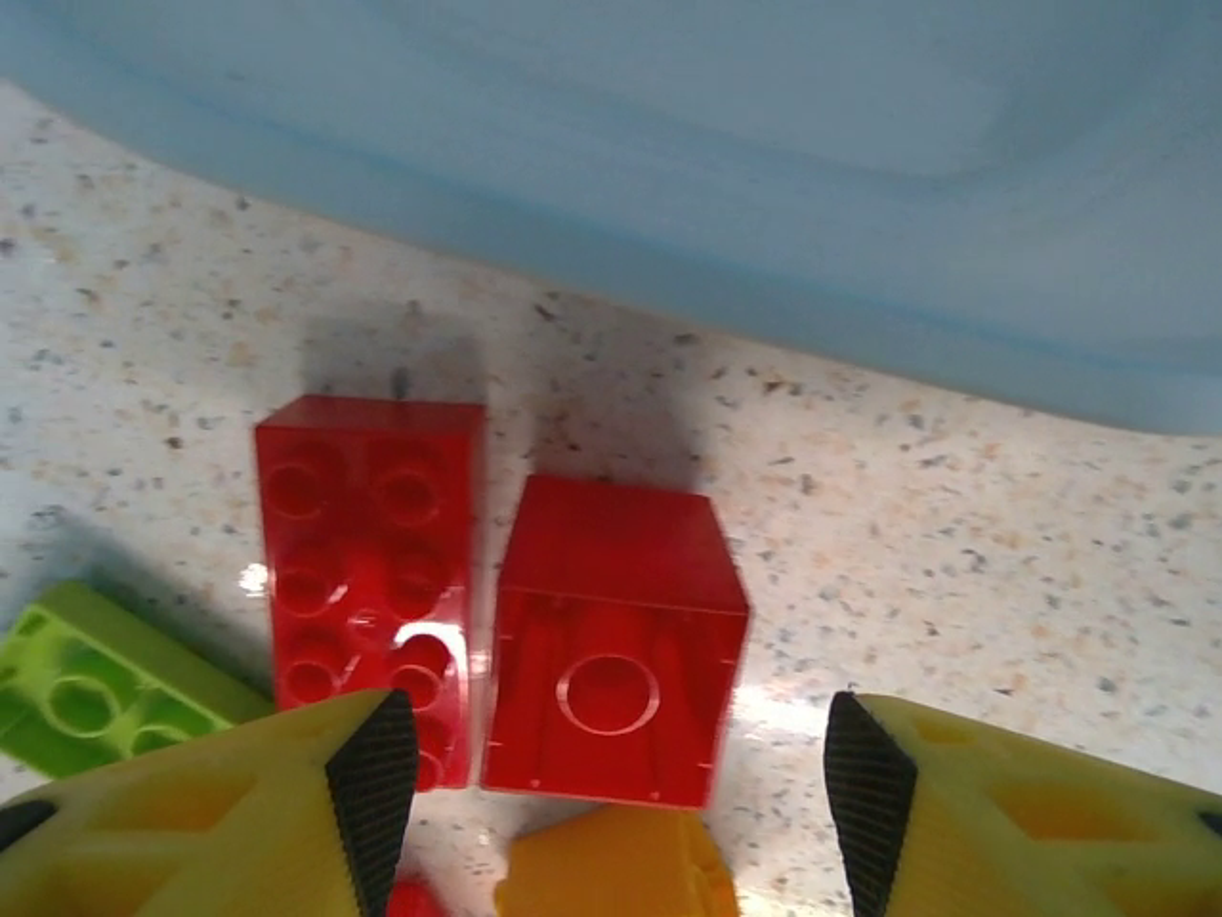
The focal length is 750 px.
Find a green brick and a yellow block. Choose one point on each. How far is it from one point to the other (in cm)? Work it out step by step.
Green brick: pixel (100, 688), depth ≈ 13.1 cm
Yellow block: pixel (621, 860), depth ≈ 13.7 cm
Offset in the image plane ≈ 9.9 cm
Depth offset = 13.7 − 13.1 = 0.6 cm
Total distance = √(offset in the image plane² + depth offset²) = √(9.9² + 0.6²) = 9.9 cm
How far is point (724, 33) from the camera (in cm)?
10.6
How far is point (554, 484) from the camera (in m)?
0.125
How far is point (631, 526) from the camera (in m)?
0.111
